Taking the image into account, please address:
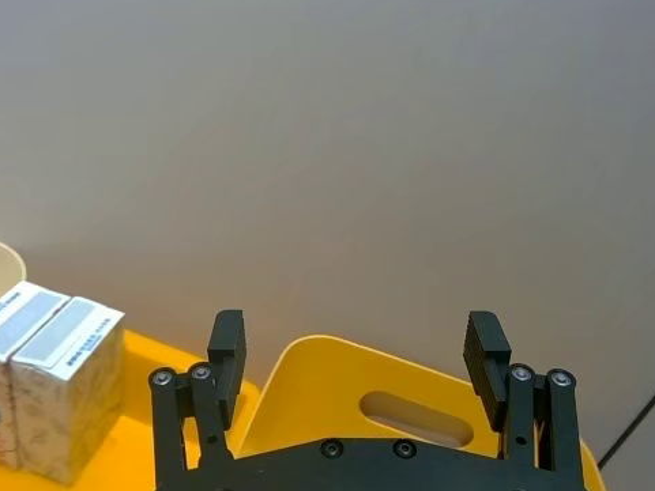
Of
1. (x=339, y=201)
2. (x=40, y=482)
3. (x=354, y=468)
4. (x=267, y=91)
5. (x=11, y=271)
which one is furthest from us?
(x=11, y=271)

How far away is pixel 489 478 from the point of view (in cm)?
11.7

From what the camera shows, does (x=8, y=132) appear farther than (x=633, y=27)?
Yes

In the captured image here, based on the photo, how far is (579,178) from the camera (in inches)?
10.79

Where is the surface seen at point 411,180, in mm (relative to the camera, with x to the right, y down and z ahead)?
(47, -37, 297)

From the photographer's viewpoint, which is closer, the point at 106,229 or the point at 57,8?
the point at 57,8

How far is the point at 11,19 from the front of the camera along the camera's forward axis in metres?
0.31

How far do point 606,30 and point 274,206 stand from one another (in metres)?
0.20

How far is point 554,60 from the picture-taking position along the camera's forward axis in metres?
0.25

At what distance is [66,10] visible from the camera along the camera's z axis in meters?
0.30

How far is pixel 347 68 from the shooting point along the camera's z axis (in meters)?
0.28

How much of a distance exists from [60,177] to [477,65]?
0.904 ft

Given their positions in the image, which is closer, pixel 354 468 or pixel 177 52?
pixel 354 468

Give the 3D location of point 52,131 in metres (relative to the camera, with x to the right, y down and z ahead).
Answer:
(-0.178, -0.074, 0.340)

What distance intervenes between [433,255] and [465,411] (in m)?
0.12

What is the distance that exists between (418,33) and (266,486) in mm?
220

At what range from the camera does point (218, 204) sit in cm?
33.7

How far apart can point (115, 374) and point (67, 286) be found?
94mm

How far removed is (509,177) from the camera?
0.28 m

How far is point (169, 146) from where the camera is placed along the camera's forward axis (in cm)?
32.5

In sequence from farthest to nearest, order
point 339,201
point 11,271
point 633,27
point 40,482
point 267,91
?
point 11,271, point 40,482, point 339,201, point 267,91, point 633,27

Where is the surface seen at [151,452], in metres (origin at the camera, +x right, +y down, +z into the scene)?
(-0.123, 0.145, 0.380)

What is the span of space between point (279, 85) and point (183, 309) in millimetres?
184
